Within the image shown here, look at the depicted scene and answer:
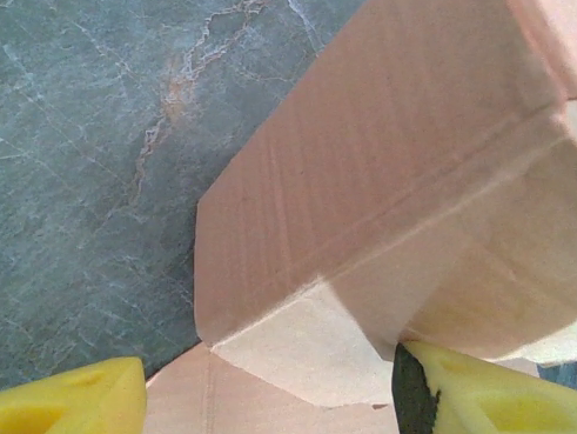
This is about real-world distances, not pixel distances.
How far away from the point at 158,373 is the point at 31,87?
0.08 m

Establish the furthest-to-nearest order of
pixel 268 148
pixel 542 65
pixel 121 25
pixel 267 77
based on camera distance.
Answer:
pixel 267 77 → pixel 121 25 → pixel 268 148 → pixel 542 65

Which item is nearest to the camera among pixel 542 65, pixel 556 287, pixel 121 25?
pixel 542 65

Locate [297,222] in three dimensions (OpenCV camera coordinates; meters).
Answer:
(0.002, 0.001, 0.088)

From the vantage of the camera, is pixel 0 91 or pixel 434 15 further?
pixel 0 91

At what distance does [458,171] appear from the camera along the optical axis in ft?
0.20

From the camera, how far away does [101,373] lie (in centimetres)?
8.0

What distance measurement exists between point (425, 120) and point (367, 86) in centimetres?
1.7

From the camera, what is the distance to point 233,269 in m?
0.11

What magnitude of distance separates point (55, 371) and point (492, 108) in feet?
0.38

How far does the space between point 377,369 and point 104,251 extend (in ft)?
0.25

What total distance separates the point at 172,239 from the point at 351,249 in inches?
2.99

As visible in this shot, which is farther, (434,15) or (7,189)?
(7,189)

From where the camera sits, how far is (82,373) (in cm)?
8.1

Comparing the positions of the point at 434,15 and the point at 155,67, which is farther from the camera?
the point at 155,67

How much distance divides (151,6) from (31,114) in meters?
0.05

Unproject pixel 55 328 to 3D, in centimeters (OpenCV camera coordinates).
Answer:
(-5.9, 2.8, 11.5)

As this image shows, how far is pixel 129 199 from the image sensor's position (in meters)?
0.13

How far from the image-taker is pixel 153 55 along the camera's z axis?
134mm

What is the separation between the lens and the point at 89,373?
0.08 metres

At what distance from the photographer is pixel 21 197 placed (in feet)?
0.37

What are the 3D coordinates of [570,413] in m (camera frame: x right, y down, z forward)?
(0.039, 0.027, 0.067)

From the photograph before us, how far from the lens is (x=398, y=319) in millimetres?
88
